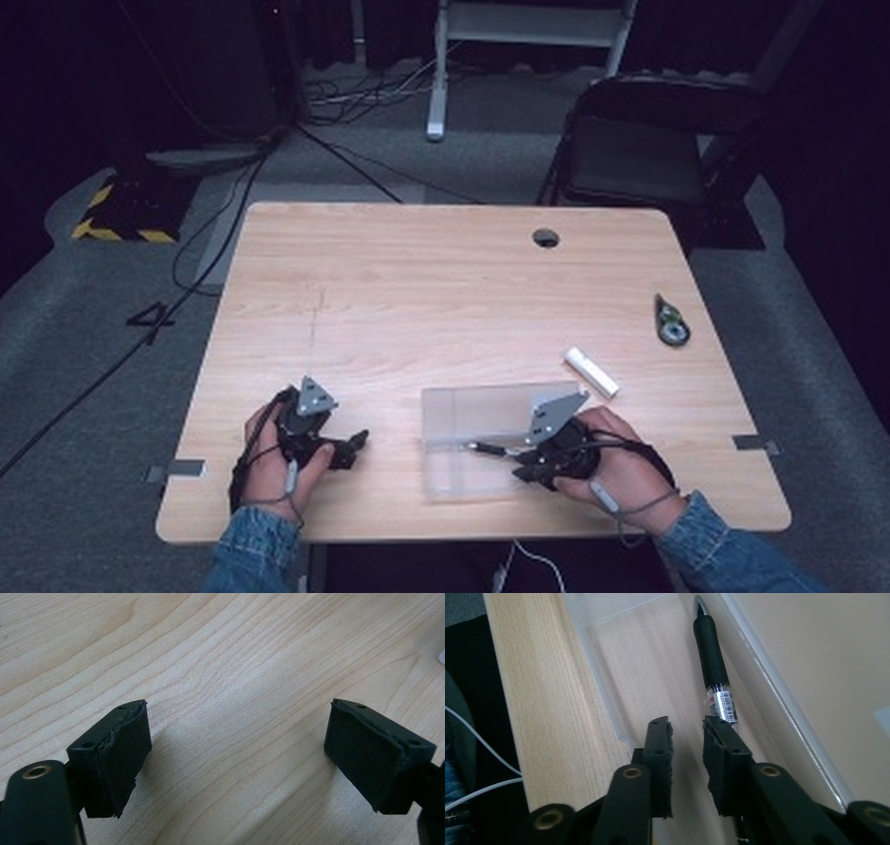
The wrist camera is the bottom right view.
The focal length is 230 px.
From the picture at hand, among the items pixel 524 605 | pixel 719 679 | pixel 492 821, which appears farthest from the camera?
pixel 492 821

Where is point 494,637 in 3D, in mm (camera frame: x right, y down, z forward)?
(-98, -47, 129)

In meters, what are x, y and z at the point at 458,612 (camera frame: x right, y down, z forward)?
(-0.831, -0.430, 0.910)

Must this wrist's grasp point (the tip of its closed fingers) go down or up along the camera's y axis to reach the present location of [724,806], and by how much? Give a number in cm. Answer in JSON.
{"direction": "down", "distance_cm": 2.0}

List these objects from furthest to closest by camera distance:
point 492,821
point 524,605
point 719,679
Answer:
point 492,821, point 524,605, point 719,679

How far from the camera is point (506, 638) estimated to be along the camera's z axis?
0.424ft

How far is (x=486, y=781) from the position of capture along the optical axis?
0.17 metres

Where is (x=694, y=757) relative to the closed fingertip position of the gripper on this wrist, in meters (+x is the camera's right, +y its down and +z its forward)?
(0.005, 0.010, -0.001)

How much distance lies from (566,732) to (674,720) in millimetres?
56

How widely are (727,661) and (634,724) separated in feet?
0.20

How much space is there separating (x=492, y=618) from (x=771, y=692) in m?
0.16

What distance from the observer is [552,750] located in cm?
11.4

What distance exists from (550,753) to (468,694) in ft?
0.49

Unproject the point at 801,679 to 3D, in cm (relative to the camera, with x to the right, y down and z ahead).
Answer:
(7.1, -2.1, 11.9)

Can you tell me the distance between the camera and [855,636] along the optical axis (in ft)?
0.41

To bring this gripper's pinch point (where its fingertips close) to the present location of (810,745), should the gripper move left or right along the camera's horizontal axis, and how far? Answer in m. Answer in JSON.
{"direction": "right", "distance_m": 0.062}

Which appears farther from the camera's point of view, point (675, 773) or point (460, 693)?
point (460, 693)

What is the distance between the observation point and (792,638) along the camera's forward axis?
0.409 feet

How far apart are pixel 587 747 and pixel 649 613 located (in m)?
0.08

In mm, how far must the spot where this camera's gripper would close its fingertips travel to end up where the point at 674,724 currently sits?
8

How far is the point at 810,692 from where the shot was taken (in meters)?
0.12

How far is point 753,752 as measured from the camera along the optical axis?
11.1cm

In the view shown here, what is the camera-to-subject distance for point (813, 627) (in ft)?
0.41

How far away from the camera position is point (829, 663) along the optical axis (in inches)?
4.76

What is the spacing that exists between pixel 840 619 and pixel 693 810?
0.432 ft

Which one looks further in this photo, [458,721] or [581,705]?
[458,721]

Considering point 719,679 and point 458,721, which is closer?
point 719,679
